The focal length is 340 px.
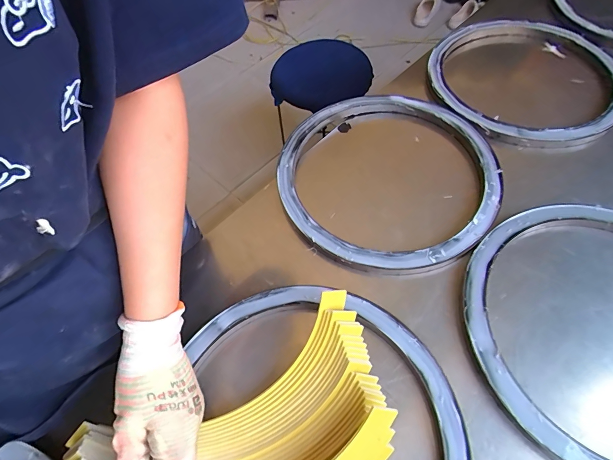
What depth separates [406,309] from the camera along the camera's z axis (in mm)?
449

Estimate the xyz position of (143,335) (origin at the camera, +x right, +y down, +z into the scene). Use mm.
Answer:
(-142, 92, 299)

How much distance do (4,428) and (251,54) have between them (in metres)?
1.891

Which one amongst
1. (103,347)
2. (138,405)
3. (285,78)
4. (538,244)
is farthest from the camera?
(285,78)

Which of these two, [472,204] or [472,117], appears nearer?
[472,204]

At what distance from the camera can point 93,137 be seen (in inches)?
8.35

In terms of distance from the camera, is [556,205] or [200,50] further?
[556,205]

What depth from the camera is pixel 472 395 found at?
1.272ft

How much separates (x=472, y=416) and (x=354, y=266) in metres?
0.216

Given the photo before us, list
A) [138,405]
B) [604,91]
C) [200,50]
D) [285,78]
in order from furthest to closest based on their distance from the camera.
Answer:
[285,78], [604,91], [138,405], [200,50]

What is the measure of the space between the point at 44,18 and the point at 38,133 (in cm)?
5.1

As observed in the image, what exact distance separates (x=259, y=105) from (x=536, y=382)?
1.732 meters

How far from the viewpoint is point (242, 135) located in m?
1.825

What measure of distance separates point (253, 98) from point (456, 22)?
1.052 m

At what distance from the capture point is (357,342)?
1.190 ft

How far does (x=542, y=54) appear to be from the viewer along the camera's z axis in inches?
27.01

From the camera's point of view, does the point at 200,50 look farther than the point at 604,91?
No

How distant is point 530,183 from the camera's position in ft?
1.768

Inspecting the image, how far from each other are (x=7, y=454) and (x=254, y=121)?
167.3 cm

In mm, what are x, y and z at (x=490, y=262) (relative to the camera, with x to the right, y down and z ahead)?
(240, 43, 449)

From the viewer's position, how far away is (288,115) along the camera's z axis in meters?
1.583

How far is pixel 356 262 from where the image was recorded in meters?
0.466

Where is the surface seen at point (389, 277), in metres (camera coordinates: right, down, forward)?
(0.113, 0.064, 0.466)
